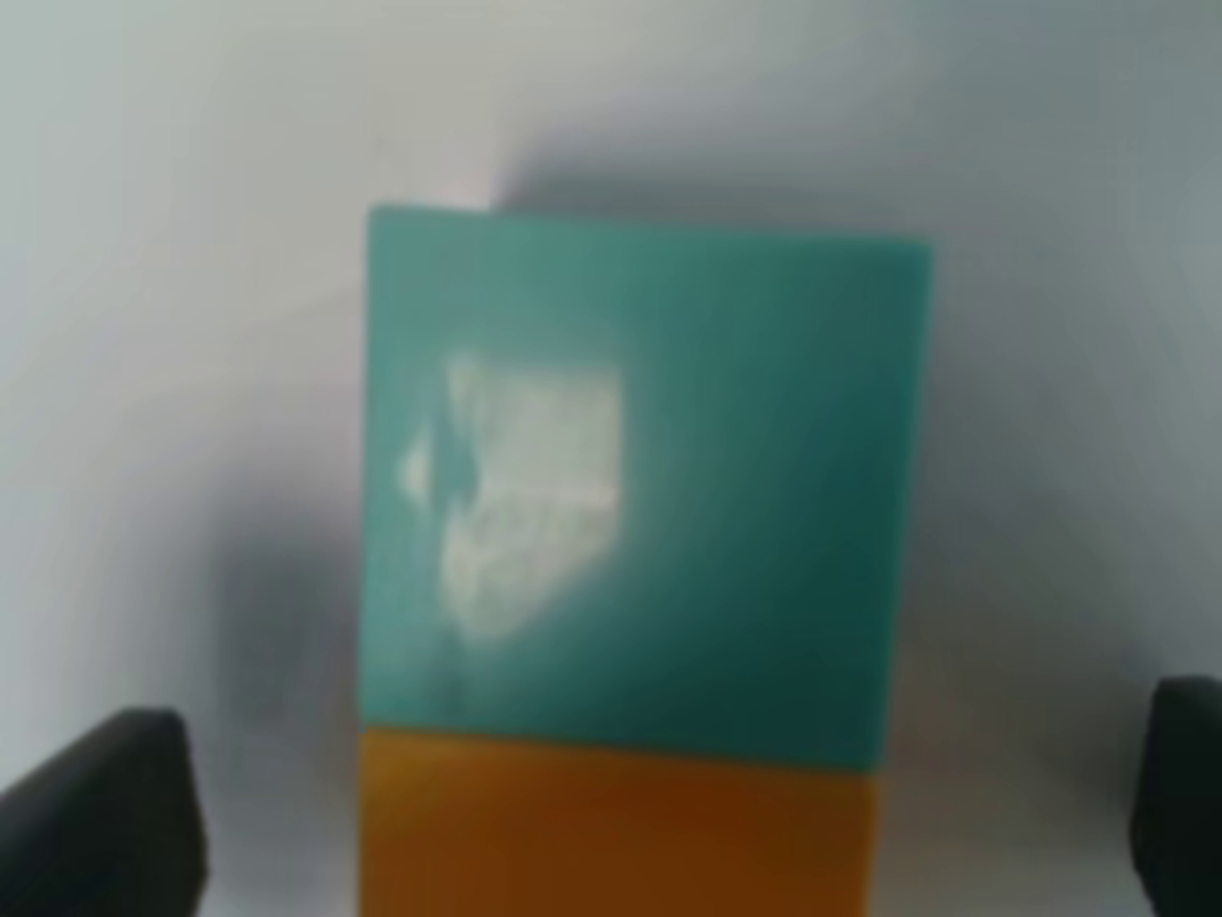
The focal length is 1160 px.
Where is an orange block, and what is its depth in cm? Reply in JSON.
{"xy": [623, 833], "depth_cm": 9.8}
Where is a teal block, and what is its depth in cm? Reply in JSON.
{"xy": [650, 459], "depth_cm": 9.3}
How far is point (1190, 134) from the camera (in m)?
0.115
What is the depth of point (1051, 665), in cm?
12.5
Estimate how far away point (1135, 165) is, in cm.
11.6
